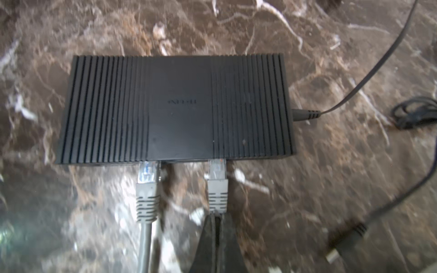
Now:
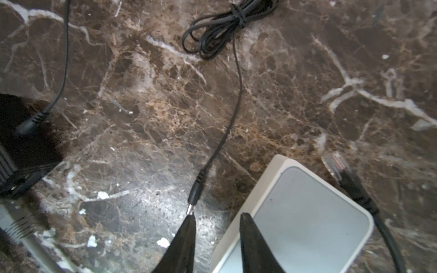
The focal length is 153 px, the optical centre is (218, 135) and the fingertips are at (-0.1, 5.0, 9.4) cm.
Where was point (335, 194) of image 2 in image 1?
out of view
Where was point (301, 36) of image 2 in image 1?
out of view
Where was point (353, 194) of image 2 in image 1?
out of view
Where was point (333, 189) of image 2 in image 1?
out of view
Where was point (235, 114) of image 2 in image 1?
[409, 193]
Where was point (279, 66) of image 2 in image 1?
out of view
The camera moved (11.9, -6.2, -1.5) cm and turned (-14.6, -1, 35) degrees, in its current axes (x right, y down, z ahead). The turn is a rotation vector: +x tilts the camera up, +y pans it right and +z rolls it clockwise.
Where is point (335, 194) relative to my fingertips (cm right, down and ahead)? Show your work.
Match in image 1: out of view, so can't triangulate
Depth ≈ 9.9 cm
Right of the camera ≈ 7.5 cm
Down from the camera ≈ 3.6 cm
Offset = (right, down, depth) - fingertips = (7.5, 3.6, 9.9) - (-0.1, 5.0, 9.4) = (7.6, -1.4, 0.5) cm
Would closing now pinch that exact spot? no
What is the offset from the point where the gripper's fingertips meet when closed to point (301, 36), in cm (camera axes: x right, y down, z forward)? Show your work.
Match in image 1: out of view, so can't triangulate
Depth ≈ 11.9 cm
Right of the camera ≈ 6.4 cm
Down from the camera ≈ -7.2 cm
Offset = (right, down, depth) - fingertips = (6.4, -7.2, 11.9) - (-0.1, 5.0, 9.4) = (6.5, -12.2, 2.5) cm
Would closing now pinch that exact spot? no
